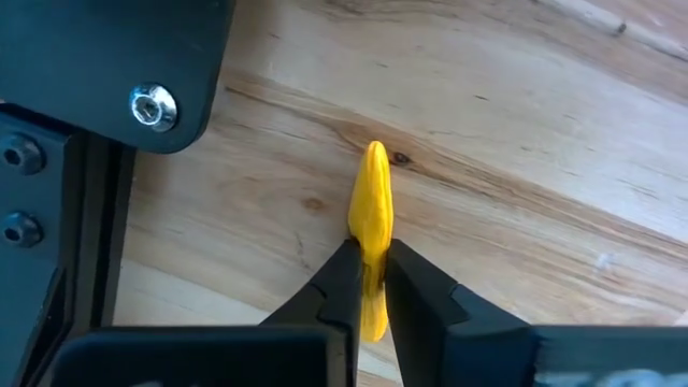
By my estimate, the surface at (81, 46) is 6.8 cm from the camera.
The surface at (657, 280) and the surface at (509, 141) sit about 6.9 cm from each other.
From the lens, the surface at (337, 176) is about 10.2 cm away.
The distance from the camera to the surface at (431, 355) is 6.6 cm.
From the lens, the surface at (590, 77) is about 8.7 cm away.
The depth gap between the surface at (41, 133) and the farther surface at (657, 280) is 3.3 cm.
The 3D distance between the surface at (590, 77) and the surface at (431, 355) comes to 7.9 cm.
